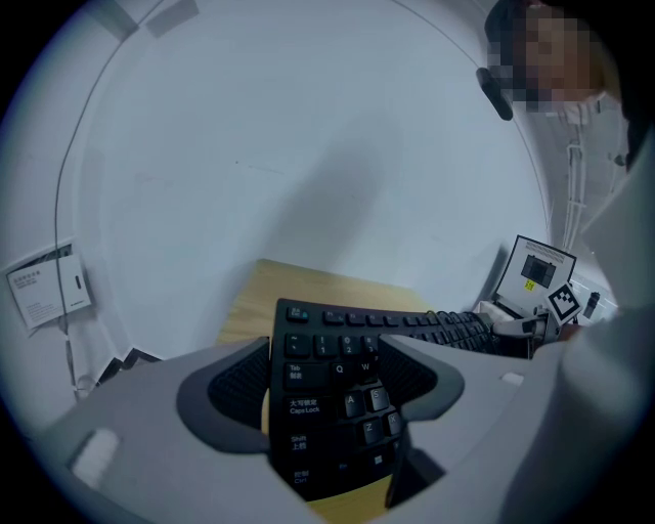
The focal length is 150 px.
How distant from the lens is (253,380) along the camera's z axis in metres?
0.069

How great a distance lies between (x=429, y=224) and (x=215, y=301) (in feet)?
2.521

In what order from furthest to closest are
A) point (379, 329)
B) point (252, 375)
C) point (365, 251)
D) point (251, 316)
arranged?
point (365, 251) > point (251, 316) > point (379, 329) > point (252, 375)

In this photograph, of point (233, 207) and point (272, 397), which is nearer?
point (272, 397)

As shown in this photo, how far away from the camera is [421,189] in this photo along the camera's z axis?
1.455ft

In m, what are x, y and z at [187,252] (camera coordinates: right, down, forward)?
(-0.393, -0.027, 0.347)

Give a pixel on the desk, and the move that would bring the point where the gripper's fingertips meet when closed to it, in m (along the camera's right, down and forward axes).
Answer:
(307,288), offset (-0.054, 0.008, 0.241)

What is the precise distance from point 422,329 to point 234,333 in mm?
217

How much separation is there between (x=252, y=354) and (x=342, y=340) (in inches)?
2.37

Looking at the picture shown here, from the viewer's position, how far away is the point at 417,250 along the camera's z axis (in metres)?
0.520

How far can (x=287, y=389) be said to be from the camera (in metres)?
0.075

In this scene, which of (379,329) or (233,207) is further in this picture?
(233,207)

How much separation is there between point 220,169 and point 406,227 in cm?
57.0

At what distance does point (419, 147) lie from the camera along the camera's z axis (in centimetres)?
39.2

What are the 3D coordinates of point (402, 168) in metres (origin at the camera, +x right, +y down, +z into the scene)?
(0.232, -0.289, 0.407)

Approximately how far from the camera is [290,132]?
1.033 ft

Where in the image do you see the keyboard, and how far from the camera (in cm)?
(409, 322), 12.2 cm

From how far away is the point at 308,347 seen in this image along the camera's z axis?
95 mm

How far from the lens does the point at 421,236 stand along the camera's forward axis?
0.505 metres
